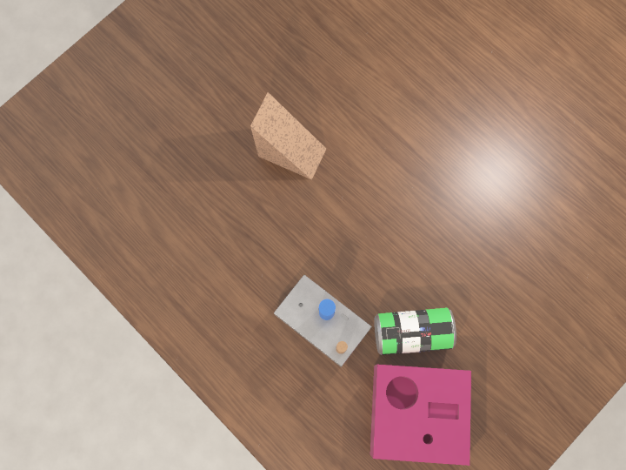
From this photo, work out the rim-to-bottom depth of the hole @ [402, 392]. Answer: 27 mm.
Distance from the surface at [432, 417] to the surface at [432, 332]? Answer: 128 mm.
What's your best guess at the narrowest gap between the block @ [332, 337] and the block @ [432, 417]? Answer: 41 mm.
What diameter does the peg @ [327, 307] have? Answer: 25 mm.
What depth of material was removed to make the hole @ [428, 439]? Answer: 24 mm.
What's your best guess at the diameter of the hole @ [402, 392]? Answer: 50 mm.
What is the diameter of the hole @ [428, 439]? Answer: 15 mm.
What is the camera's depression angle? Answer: 77 degrees.
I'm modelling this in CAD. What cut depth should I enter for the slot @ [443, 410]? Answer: 8 mm.
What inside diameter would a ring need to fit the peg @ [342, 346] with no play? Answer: 17 mm.
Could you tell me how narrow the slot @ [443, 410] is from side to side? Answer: 23 mm.
